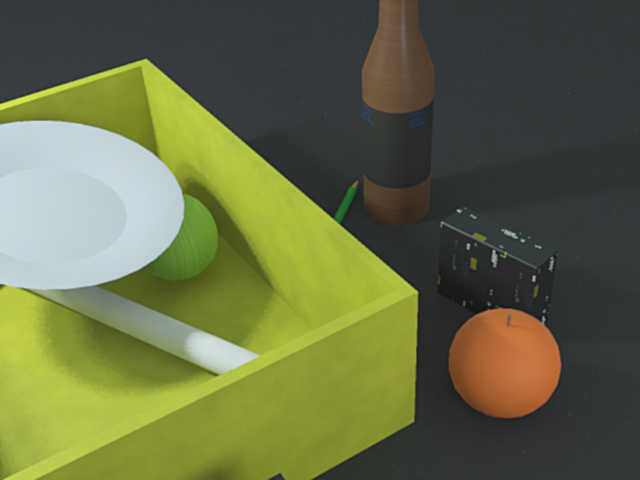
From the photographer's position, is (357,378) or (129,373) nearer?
(357,378)

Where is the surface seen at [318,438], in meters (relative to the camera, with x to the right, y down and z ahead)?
(-0.001, 0.127, 0.595)

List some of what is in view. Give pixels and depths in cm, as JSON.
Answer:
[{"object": "box", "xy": [494, 266], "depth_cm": 69.1}]

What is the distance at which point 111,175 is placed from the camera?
0.766m

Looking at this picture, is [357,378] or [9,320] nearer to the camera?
[357,378]

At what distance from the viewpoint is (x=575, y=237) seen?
2.640 feet

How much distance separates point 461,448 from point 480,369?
0.059 metres

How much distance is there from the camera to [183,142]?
0.815 m

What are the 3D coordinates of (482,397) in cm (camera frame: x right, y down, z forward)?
(10.8, 10.5, 61.6)

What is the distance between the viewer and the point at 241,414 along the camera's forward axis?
54.0 cm

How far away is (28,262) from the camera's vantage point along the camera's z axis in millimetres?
675

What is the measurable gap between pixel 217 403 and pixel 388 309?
0.394 ft

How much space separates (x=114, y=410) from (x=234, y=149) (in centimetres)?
21.6

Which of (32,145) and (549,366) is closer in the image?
(549,366)

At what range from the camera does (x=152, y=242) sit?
27.62 inches

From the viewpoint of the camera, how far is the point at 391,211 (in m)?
0.821

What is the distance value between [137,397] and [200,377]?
48mm

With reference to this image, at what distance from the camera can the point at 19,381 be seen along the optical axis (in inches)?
27.24
